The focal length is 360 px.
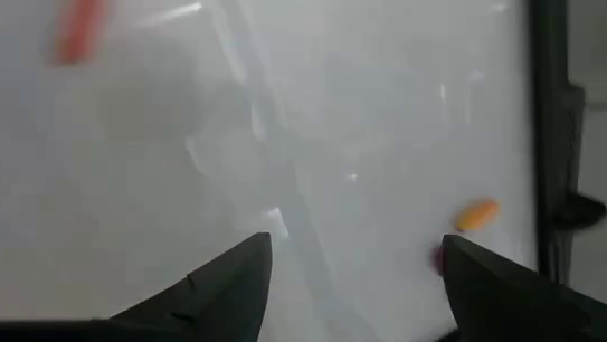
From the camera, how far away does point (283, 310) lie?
320mm

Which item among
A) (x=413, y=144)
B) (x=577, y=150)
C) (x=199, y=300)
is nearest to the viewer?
(x=199, y=300)

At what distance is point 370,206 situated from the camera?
0.321 meters

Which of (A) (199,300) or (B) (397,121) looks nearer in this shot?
(A) (199,300)

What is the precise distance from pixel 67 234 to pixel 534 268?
49.3 cm

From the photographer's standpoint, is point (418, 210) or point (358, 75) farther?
point (418, 210)

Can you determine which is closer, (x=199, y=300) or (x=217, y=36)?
(x=199, y=300)

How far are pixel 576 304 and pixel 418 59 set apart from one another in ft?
0.872

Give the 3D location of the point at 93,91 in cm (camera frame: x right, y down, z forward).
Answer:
(-12.7, -4.8, 22.7)

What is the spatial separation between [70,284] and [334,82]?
0.235 meters

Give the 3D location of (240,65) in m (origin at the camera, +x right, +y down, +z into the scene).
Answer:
(-0.042, -0.072, 0.251)

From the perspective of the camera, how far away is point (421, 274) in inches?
14.50

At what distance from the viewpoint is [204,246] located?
0.278 m

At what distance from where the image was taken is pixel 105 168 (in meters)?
0.241

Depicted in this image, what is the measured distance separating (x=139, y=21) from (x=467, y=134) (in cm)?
28.4

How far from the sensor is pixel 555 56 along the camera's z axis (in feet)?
1.080

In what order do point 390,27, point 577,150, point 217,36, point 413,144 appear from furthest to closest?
1. point 577,150
2. point 413,144
3. point 390,27
4. point 217,36

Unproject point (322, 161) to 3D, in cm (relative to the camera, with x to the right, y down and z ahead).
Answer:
(1.6, -0.7, 29.3)

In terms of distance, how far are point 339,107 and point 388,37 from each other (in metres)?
0.067

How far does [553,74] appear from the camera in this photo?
1.097 feet

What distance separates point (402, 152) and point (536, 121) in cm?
16.3

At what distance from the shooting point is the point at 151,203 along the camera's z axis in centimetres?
25.7

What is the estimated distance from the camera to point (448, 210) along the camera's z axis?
0.356 meters
